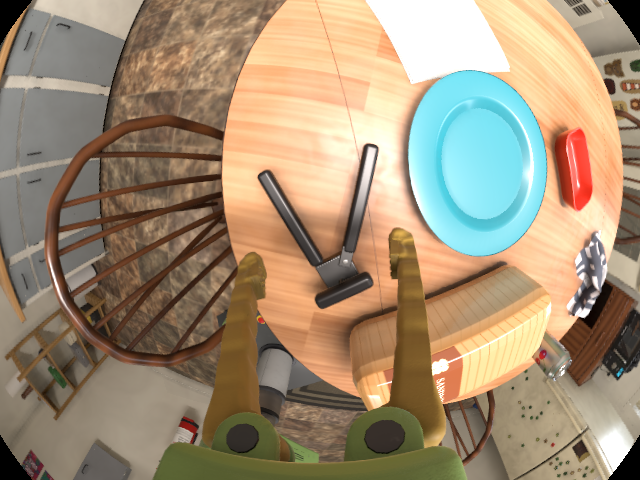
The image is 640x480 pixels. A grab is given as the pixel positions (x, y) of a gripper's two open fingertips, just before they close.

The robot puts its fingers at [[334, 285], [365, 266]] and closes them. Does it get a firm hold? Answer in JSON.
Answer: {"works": false, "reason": "too_narrow"}

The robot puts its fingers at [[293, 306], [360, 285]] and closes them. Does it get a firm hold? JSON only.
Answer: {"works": false, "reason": "finger_hits_object"}

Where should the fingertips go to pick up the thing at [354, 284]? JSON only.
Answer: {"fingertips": [[308, 291], [377, 267]]}

